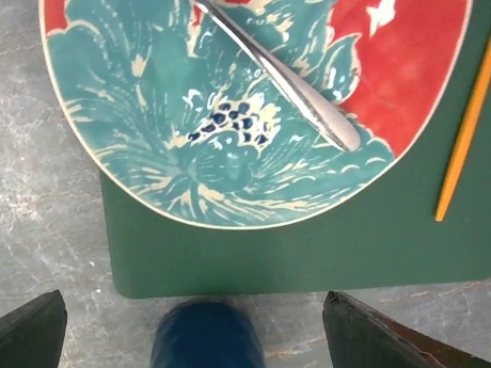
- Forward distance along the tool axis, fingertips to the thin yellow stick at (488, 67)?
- roughly 17.5 centimeters
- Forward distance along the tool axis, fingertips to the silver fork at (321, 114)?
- roughly 14.3 centimeters
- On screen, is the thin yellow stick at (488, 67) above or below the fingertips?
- above
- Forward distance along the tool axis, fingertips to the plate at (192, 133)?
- roughly 14.3 centimeters
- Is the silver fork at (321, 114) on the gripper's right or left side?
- right
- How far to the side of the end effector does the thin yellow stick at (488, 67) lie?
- right by 17.4 centimeters
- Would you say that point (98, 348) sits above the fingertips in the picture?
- no
